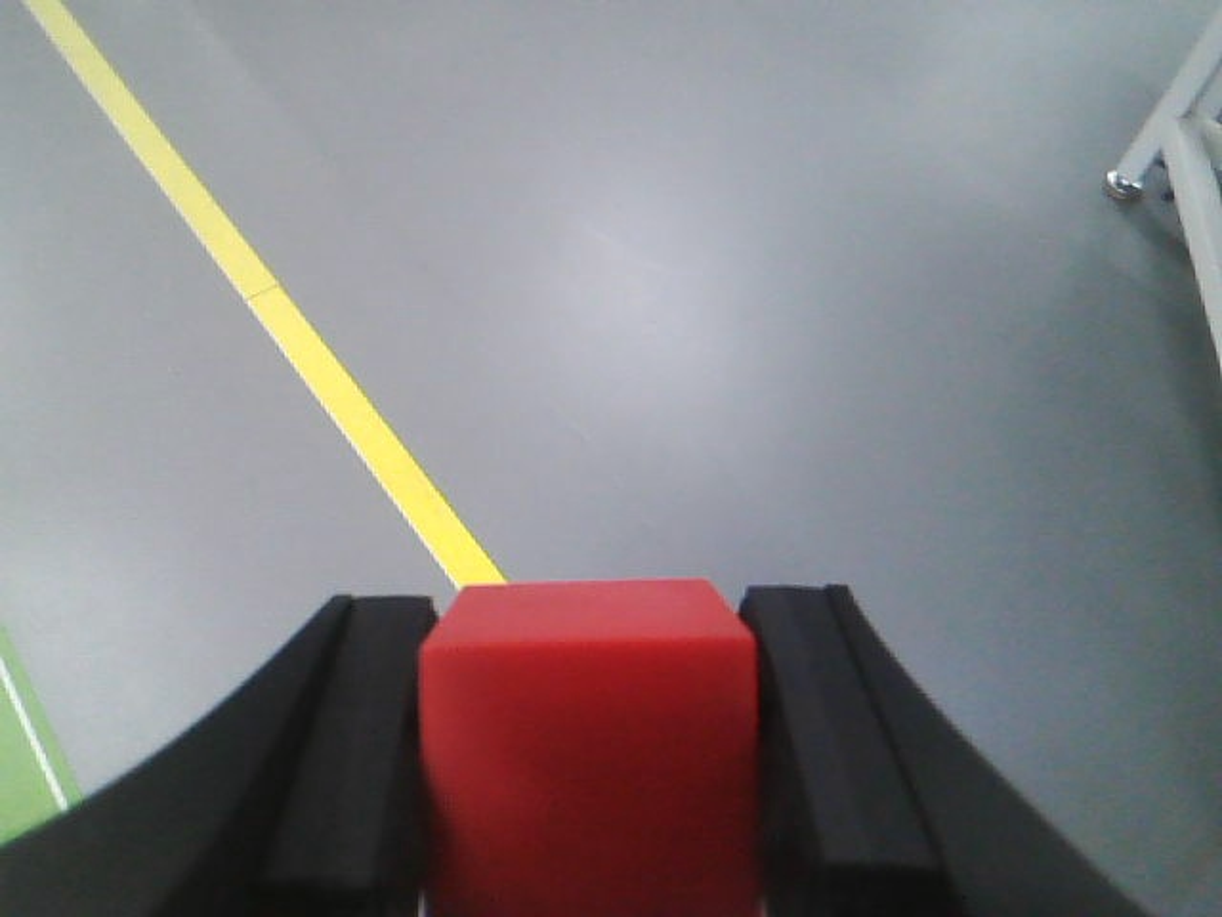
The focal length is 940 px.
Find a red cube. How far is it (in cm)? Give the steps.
Pixel: (587, 707)
Opposite edges: (423, 751), (757, 748)
Size in pixels = √((757 − 423)² + (751 − 748)²) = 334 px
True size ≈ 3.6 cm
Depth = focal length × true size / size in pixels = 940 × 3.6 / 334 = 10.1 cm
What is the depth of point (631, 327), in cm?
138.9
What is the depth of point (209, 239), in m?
1.421
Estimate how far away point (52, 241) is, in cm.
140.7
